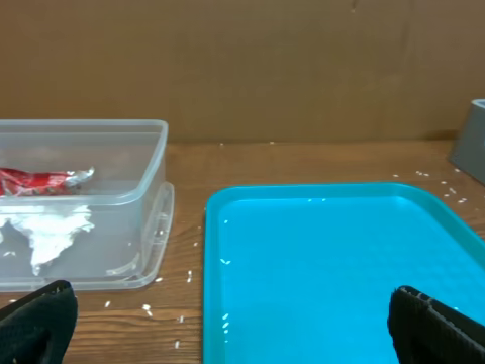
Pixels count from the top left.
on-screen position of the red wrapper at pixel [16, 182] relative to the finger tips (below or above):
above
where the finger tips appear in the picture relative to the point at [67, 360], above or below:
above
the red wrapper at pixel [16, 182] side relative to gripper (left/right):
left
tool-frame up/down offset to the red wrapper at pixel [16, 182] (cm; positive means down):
10
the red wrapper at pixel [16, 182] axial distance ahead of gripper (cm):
29
